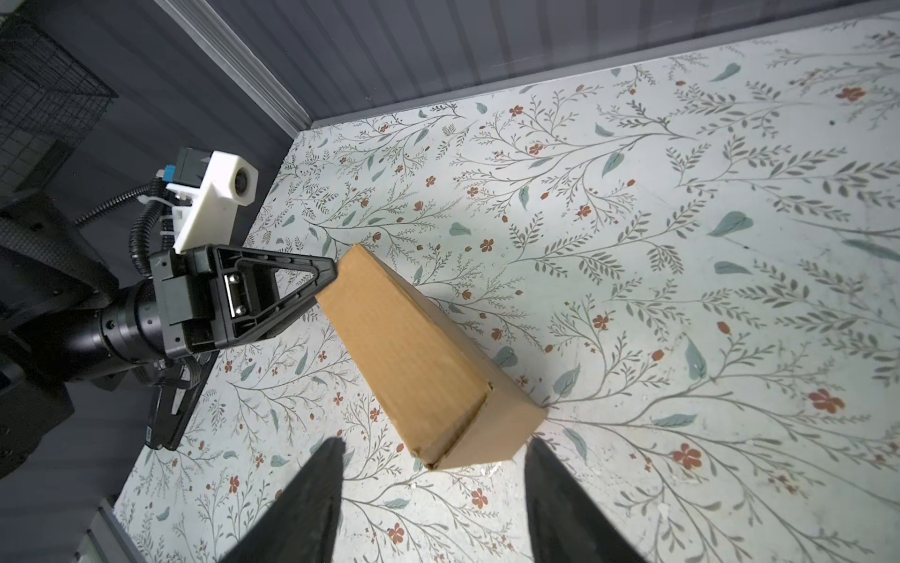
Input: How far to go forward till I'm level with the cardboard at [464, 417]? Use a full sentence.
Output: In the pointing direction, the distance still to close between the jaws and the cardboard at [464, 417] is 1.9 inches.
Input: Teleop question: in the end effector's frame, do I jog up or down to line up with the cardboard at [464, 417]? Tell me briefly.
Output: Move the gripper down.
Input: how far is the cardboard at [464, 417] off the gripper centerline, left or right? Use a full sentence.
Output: Measured sideways from the fingers, the position of the cardboard at [464, 417] is 0.7 inches to the right.
